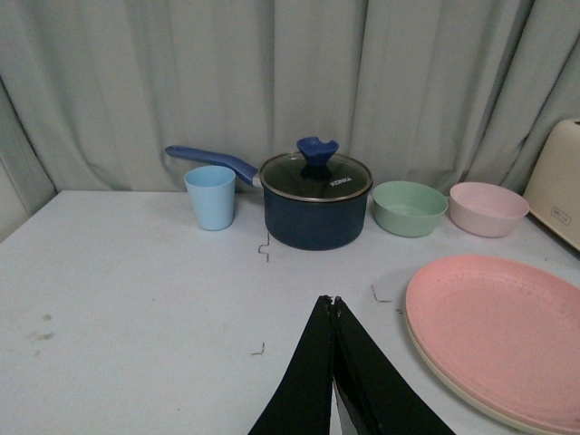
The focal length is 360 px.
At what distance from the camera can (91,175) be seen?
64.4 cm

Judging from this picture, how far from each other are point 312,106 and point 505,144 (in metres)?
0.334

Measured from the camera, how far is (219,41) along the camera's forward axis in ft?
1.642

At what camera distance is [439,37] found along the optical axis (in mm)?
510

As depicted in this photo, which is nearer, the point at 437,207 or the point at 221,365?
the point at 221,365

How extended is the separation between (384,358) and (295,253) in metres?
0.455

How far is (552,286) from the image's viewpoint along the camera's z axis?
1.414 feet

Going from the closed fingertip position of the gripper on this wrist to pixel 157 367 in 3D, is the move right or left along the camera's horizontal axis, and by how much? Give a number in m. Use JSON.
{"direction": "left", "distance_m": 0.142}

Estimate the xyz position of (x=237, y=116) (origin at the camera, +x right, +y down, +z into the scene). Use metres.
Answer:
(-0.082, -0.167, 0.569)

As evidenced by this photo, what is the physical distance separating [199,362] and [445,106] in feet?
1.696

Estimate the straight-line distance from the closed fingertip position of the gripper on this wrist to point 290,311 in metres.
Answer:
0.340

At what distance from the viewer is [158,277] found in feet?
1.578

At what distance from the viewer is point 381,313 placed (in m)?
0.429

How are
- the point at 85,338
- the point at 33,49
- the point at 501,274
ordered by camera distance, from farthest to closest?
the point at 33,49
the point at 501,274
the point at 85,338

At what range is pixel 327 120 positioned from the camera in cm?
57.7

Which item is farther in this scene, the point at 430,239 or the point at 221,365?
the point at 430,239

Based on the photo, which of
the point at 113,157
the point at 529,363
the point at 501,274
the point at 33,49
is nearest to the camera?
the point at 529,363

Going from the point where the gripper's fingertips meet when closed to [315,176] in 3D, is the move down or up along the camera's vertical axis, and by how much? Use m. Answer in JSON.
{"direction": "up", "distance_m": 0.089}

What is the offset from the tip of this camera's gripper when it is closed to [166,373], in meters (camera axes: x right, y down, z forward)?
(-0.131, 0.128, 0.255)

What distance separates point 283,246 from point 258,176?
11.2 centimetres

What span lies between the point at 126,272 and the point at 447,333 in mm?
409

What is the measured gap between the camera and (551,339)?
1.271 feet

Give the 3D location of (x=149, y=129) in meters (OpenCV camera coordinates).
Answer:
(-0.224, -0.150, 0.578)

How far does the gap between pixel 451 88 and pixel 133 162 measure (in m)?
0.534

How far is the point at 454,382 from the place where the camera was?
1.050 feet

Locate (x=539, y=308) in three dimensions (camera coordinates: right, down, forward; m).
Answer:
(0.297, 0.102, 0.426)

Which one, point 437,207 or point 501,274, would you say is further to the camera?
point 437,207
